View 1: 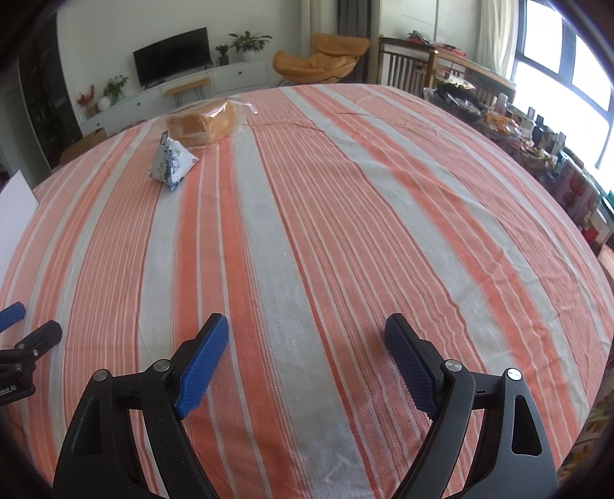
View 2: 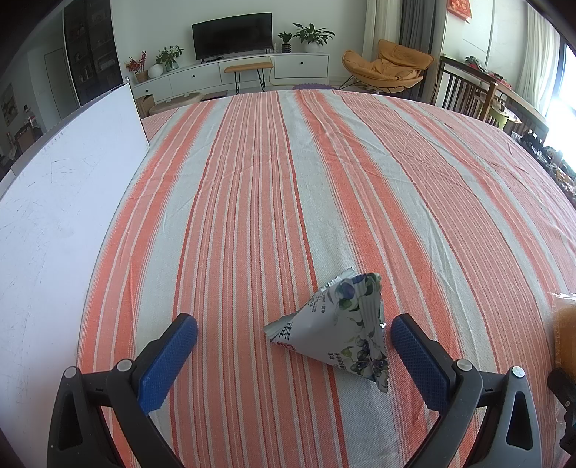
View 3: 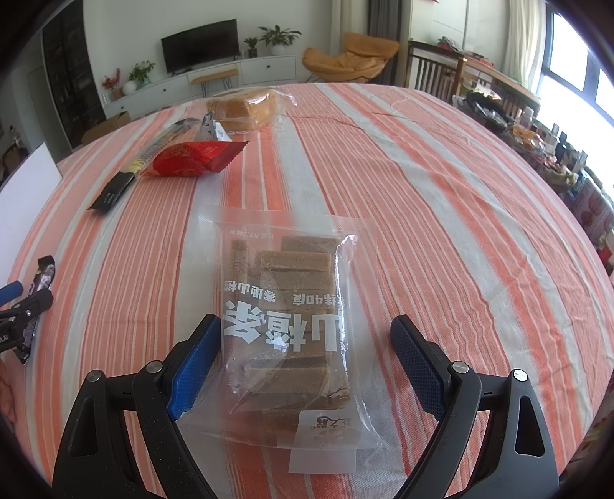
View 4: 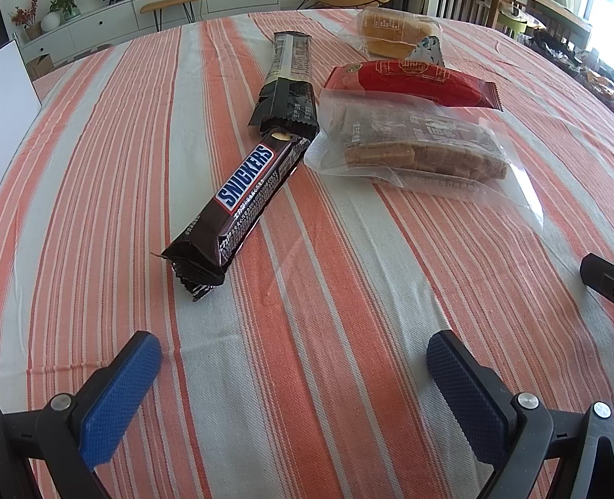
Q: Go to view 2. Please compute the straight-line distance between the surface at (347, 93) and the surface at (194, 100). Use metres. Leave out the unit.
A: 2.203
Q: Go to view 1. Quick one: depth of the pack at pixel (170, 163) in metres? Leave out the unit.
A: 0.183
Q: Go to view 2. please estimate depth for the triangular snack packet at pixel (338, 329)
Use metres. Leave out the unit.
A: 0.077
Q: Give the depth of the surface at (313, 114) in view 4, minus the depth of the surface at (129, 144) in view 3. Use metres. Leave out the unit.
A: -0.111
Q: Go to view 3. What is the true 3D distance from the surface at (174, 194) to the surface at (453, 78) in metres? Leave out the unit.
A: 1.967
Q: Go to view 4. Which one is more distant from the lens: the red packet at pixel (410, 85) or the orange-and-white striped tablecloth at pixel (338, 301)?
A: red packet
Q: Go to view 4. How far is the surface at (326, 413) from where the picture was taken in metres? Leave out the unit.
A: 0.098
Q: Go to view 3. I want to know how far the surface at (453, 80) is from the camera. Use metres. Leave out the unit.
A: 1.129
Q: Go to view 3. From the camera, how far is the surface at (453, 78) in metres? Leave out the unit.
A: 1.111
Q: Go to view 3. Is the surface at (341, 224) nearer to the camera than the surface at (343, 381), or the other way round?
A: surface at (343, 381)
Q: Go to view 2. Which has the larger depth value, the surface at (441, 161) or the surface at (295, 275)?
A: surface at (441, 161)
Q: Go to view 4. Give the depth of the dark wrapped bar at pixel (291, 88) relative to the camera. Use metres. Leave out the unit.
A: 0.197
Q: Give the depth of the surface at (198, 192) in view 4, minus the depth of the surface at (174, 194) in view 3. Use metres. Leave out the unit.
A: -0.034
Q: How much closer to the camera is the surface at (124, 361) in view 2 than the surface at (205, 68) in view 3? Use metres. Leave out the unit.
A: 1.723
